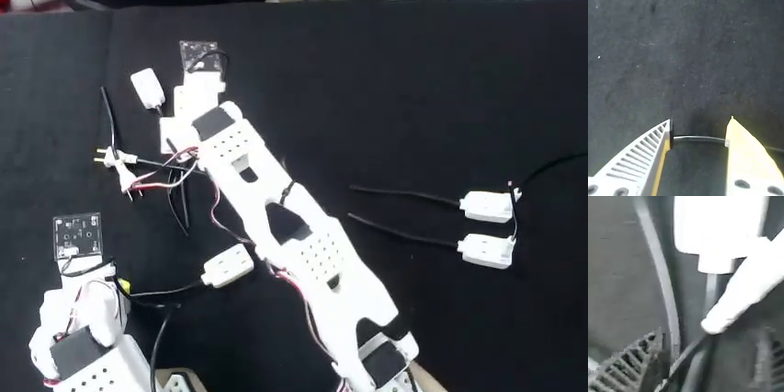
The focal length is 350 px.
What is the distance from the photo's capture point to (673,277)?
0.15 meters

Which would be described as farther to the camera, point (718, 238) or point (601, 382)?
point (718, 238)

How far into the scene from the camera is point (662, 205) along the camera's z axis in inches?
5.96

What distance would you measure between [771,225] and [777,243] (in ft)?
0.06

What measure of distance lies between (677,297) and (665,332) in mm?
16

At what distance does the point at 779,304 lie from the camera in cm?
13.8

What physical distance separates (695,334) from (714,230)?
0.153 ft

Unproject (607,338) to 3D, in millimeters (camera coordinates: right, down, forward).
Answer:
(-36, 21, 162)

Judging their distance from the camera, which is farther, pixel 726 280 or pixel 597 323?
pixel 597 323

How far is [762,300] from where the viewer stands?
14.0 cm

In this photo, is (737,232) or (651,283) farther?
(651,283)

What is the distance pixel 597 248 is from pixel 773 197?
0.08 meters

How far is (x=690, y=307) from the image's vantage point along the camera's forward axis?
14.9 cm

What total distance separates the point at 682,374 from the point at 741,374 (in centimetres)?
2.5

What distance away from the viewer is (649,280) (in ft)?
0.51

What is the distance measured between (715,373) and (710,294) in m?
0.03

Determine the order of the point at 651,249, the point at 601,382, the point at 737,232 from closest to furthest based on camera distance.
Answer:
the point at 601,382
the point at 737,232
the point at 651,249

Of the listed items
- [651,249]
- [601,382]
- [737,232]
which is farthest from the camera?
[651,249]

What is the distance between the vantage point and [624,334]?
16.0cm

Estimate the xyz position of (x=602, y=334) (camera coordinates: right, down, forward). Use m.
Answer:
(-0.038, 0.019, 0.163)

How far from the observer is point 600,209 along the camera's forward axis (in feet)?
0.53

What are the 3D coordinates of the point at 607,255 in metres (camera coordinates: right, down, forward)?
(-0.036, -0.018, 0.161)

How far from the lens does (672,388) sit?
0.15m
